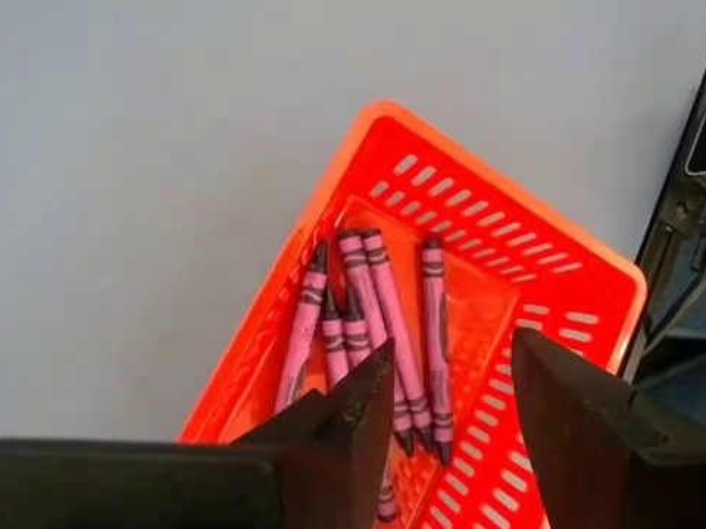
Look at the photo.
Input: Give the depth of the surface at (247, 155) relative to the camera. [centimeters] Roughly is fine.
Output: Approx. 18 cm
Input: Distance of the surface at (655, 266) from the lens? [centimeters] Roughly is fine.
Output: Approx. 22 cm
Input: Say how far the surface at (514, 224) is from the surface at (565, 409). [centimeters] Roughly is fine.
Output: Approx. 9 cm
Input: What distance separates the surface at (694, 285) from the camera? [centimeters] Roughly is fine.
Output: Approx. 20 cm
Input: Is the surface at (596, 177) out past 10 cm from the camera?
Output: Yep
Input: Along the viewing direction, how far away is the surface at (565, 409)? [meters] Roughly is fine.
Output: Approx. 0.07 m
